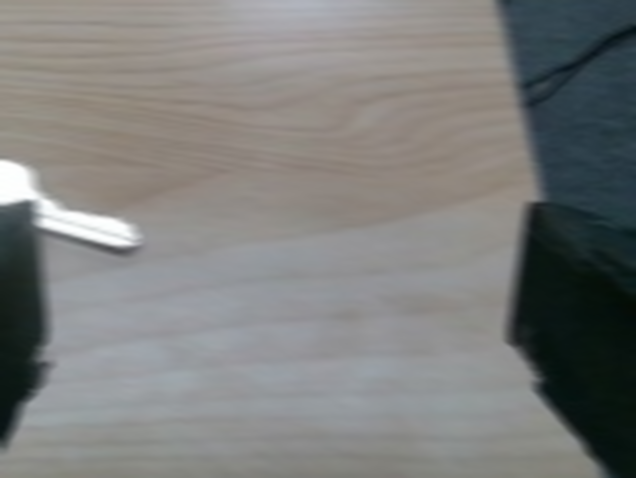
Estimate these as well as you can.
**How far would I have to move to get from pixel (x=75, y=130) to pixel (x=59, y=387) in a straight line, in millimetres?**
distance from pixel (x=75, y=130) to pixel (x=59, y=387) is roughly 73 mm

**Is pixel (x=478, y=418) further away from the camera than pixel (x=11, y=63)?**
No.

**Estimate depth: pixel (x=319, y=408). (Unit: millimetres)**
The range from the camera to pixel (x=319, y=408) is 157 mm.

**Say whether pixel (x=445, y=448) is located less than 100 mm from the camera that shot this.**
No.

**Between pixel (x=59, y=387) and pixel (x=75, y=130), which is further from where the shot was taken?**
Comparing how far pixel (x=75, y=130) and pixel (x=59, y=387) are from the camera, the farther is pixel (x=75, y=130).

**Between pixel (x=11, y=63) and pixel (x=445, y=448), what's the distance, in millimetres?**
The estimated distance from pixel (x=445, y=448) to pixel (x=11, y=63) is 160 mm.

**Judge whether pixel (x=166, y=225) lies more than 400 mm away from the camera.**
No.

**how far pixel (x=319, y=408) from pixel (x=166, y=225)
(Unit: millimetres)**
Between pixel (x=319, y=408) and pixel (x=166, y=225), the distance is 60 mm.

